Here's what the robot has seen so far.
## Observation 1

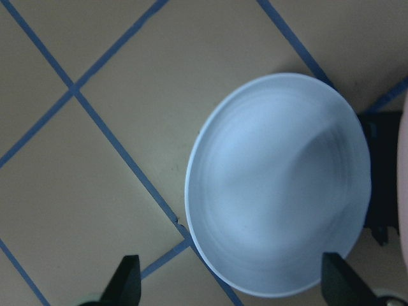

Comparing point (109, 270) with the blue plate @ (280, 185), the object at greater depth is point (109, 270).
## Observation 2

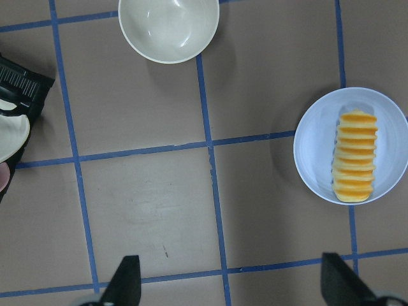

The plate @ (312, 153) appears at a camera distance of 523 millimetres.
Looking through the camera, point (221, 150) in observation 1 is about 302 millimetres away.
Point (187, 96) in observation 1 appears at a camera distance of 347 millimetres.
